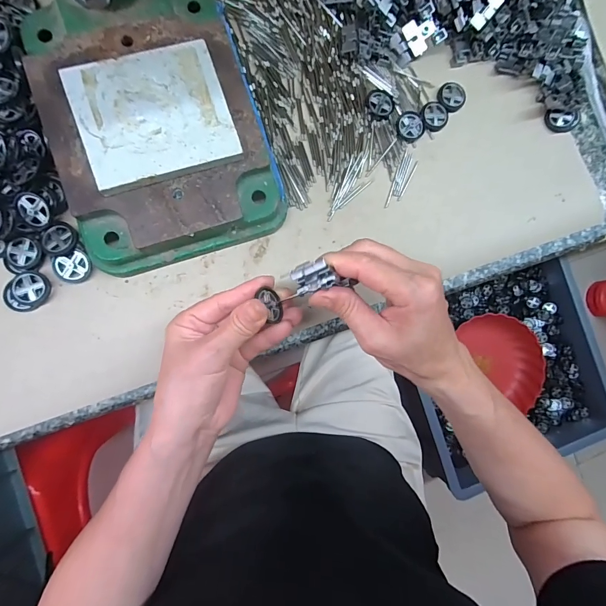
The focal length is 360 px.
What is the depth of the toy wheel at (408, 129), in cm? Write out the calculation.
Edge pixels: (410, 111), (410, 143)
Real span ≈ 3.1 cm
Span in pixels = 143 − 111 = 32 px
Distance from the camera = focal length × real span / span in pixels = 360 × 3.1 / 32 = 34.9 cm
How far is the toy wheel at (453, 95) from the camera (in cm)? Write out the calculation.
Edge pixels: (441, 85), (462, 107)
Real span ≈ 2.9 cm
Span in pixels = √((462 − 441)² + (107 − 85)²) = 30 px
Distance from the camera = focal length × real span / span in pixels = 360 × 2.9 / 30 = 34.8 cm
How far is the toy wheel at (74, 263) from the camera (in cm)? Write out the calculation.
Edge pixels: (56, 275), (90, 260)
Real span ≈ 3.0 cm
Span in pixels = √((90 − 56)² + (275 − 260)²) = 37 px
Distance from the camera = focal length × real span / span in pixels = 360 × 3.0 / 37 = 29.2 cm
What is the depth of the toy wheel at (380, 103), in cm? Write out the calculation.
Edge pixels: (379, 90), (379, 120)
Real span ≈ 2.9 cm
Span in pixels = 120 − 90 = 30 px
Distance from the camera = focal length × real span / span in pixels = 360 × 2.9 / 30 = 34.8 cm
